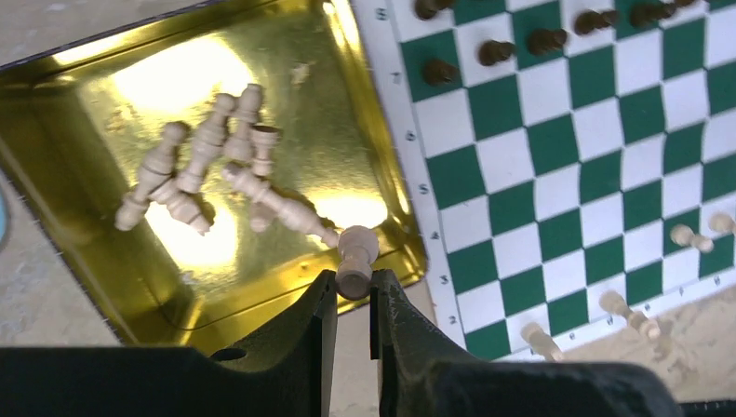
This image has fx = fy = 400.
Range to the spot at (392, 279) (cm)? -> 13.2
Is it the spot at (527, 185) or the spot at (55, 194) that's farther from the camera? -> spot at (527, 185)
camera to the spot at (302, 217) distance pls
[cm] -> 24.4
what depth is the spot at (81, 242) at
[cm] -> 20.4
